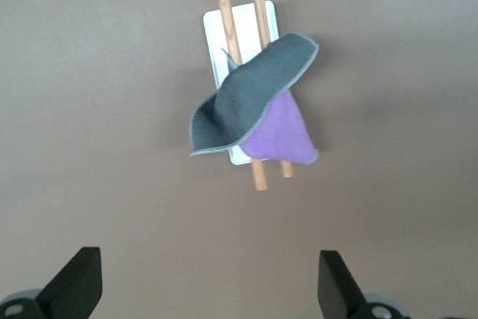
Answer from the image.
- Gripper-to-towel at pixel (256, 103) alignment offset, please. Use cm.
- Right 3.5 cm, then up 7.0 cm
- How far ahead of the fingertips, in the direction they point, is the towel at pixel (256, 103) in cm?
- Approx. 28.7 cm
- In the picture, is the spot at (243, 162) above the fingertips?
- Yes
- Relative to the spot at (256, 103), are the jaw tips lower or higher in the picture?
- Lower
